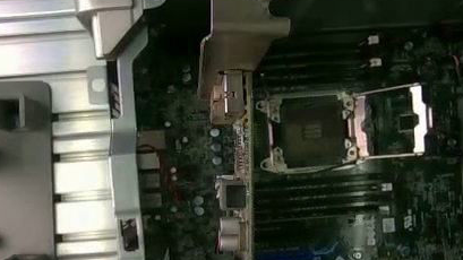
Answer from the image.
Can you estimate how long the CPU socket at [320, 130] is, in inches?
5.5 in.
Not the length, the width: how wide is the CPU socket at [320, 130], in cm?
7.1 cm.
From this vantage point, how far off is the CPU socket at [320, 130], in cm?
42.2 cm.
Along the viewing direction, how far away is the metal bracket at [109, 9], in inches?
10.7 in.
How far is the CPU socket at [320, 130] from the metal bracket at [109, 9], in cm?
23.2 cm.
